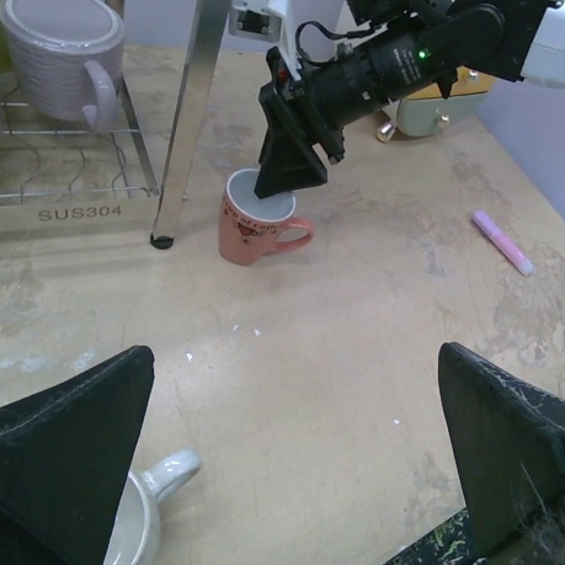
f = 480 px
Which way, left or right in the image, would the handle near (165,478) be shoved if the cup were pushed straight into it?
Left

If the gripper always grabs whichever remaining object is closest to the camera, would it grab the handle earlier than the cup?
Yes

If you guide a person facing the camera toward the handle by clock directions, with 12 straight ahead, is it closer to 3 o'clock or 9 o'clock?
3 o'clock

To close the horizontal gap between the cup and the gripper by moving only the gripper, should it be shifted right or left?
Left

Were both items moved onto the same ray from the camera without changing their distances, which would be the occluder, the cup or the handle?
The handle

